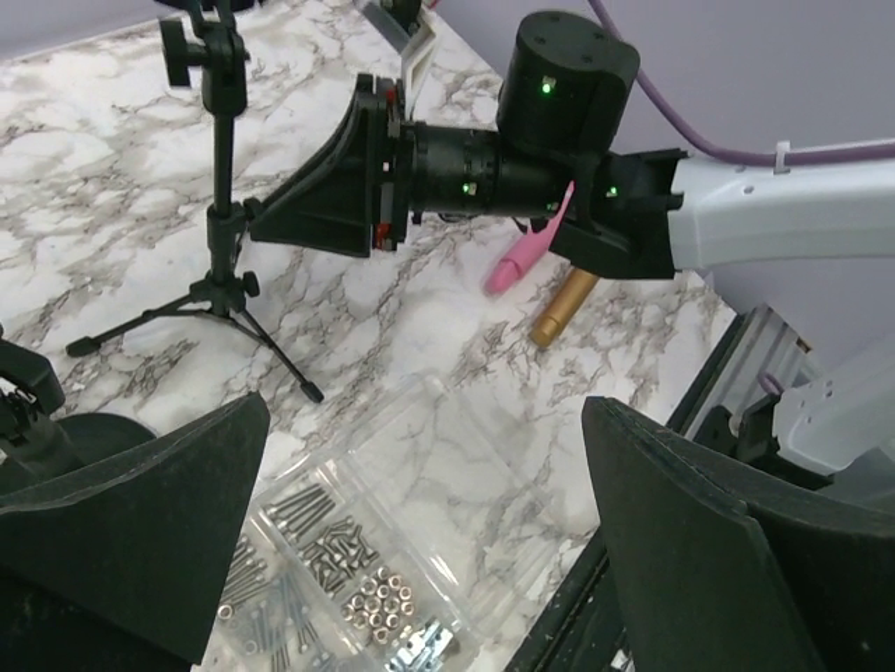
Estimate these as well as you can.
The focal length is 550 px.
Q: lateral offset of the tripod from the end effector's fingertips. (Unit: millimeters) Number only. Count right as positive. -99
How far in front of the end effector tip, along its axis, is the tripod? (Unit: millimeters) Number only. 180
